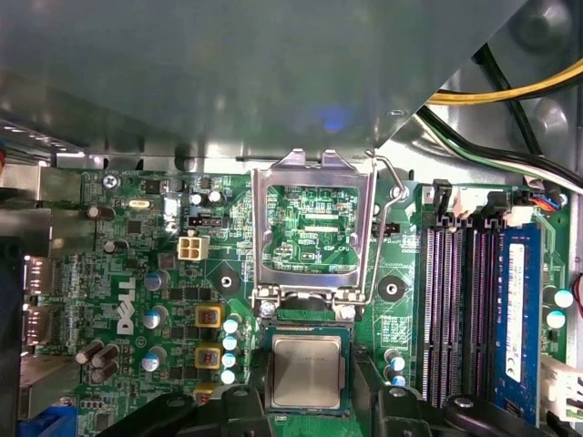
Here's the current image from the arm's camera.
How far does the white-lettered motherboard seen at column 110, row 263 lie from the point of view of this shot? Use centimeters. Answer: 16.7cm
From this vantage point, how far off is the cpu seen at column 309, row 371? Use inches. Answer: 6.1in
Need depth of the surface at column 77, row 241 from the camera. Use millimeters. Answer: 155mm
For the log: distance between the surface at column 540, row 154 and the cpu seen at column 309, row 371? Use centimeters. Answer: 14.7cm
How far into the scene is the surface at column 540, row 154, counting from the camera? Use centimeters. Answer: 16.9cm
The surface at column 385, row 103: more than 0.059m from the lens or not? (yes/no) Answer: Yes
